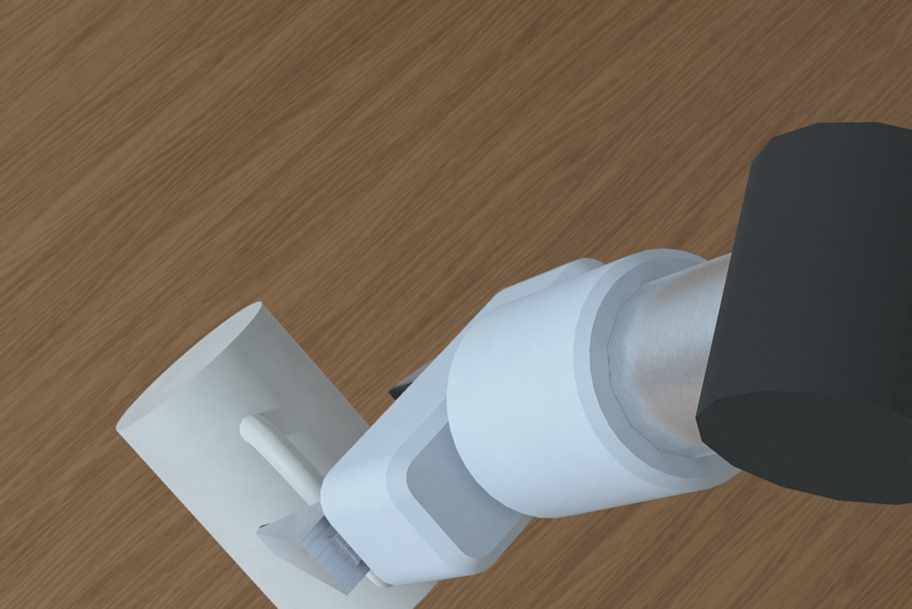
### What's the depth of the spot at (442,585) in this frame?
about 1.67m

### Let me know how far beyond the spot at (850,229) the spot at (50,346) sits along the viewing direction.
about 1.31m

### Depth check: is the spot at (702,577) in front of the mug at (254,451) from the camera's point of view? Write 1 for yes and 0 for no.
0

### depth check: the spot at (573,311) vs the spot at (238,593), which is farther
the spot at (238,593)

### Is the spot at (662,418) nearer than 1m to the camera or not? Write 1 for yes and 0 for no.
1

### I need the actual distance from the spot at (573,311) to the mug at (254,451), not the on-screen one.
about 0.22m

